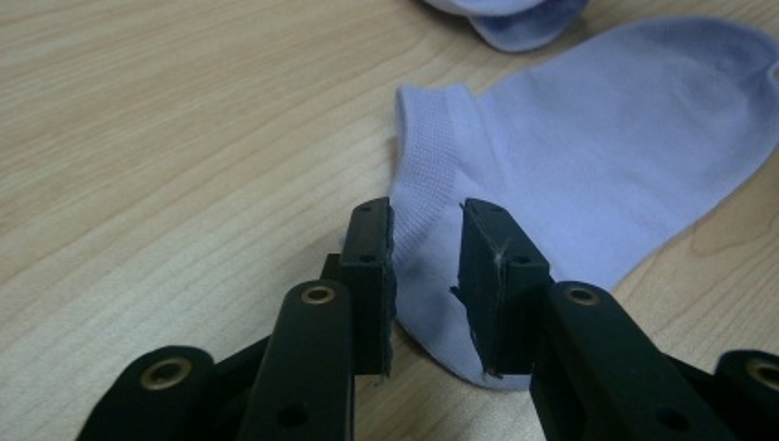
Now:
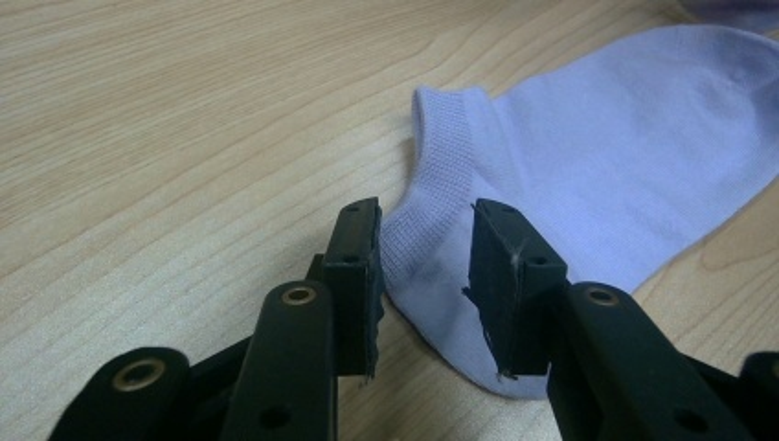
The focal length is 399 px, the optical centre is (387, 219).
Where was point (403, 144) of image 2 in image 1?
[392, 141]
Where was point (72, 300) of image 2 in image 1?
[76, 299]
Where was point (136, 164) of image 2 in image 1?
[135, 166]
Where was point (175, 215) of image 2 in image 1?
[174, 215]
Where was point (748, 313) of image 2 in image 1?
[736, 297]
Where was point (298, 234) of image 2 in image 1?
[294, 230]
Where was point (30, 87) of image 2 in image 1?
[30, 94]
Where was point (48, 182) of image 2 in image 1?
[50, 186]
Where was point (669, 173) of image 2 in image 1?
[658, 162]
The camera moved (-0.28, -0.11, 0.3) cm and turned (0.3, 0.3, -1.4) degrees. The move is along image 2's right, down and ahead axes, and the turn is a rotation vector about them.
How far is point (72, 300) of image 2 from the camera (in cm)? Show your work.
Match in image 1: (76, 299)
Lens distortion: small
Corrected for the turn = (76, 299) rotated by (-0.3, -0.3, 1.4) degrees = (70, 294)
Shift in y = 294 − 300 = -6 px, too small to triangulate
Estimated depth ≈ 10.3 cm
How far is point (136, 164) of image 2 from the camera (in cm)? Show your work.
Match in image 1: (135, 166)
Lens distortion: small
Corrected for the turn = (135, 166) rotated by (-0.3, -0.3, 1.4) degrees = (134, 162)
Shift in x = 134 − 136 = -2 px, too small to triangulate
Estimated depth ≈ 12.3 cm
